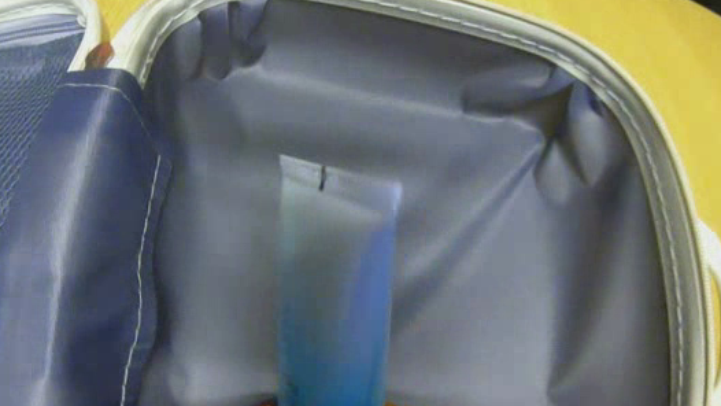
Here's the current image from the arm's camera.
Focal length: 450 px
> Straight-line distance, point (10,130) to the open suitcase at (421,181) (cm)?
17.2 cm.
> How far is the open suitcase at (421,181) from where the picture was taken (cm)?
18.7 cm.
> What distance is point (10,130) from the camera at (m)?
0.124 m.
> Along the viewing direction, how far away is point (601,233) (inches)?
6.5 in.
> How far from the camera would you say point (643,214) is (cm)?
14.7 cm.
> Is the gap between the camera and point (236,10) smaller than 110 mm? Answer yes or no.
No.
